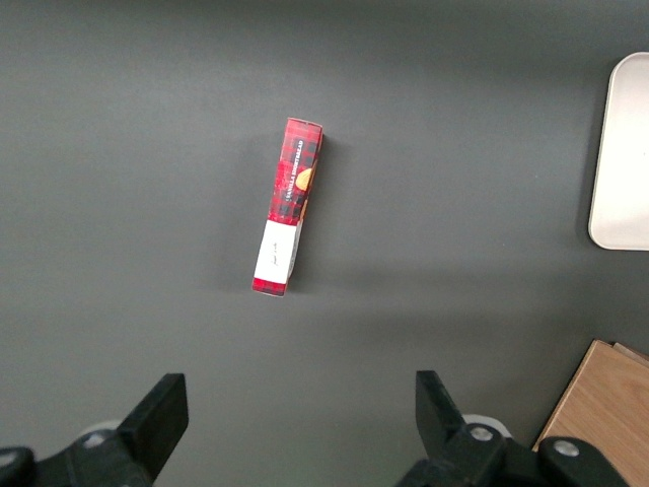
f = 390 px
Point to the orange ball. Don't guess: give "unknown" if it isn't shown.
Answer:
unknown
